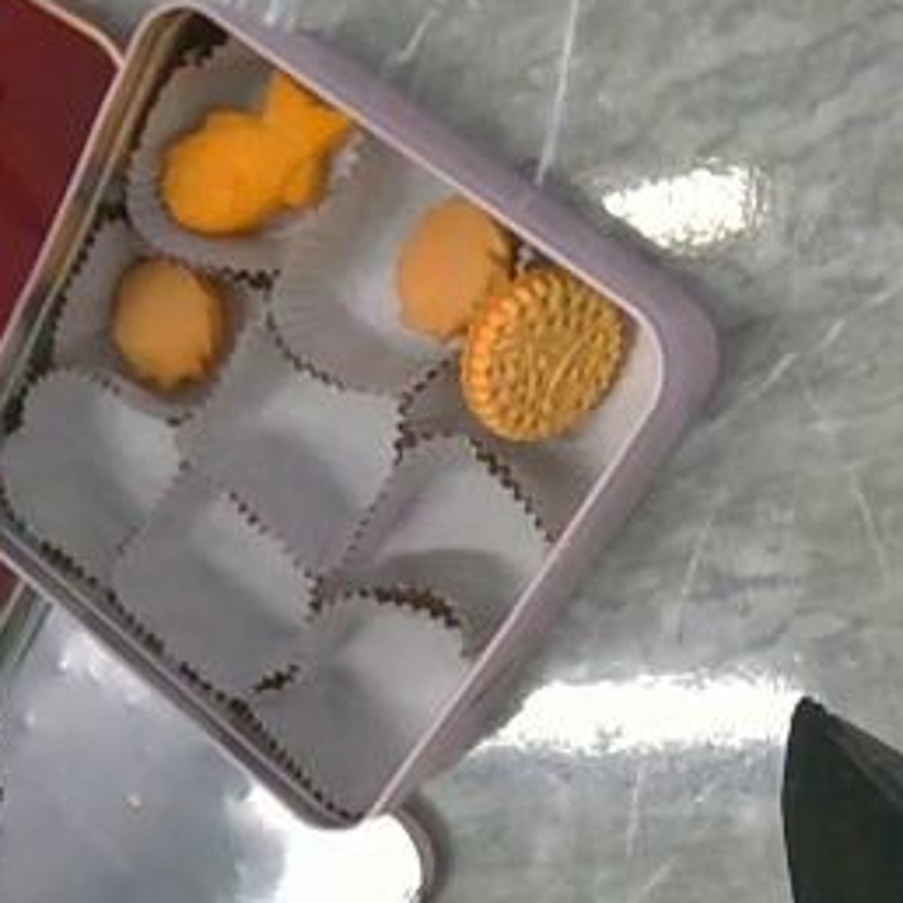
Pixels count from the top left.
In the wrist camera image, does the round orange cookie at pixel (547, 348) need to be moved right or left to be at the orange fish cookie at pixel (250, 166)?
Left.

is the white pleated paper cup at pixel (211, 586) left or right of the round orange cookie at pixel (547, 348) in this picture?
Left.

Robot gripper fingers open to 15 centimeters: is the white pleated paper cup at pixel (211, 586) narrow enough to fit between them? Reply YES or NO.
YES.

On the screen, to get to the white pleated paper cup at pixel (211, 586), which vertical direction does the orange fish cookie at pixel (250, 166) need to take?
Down.

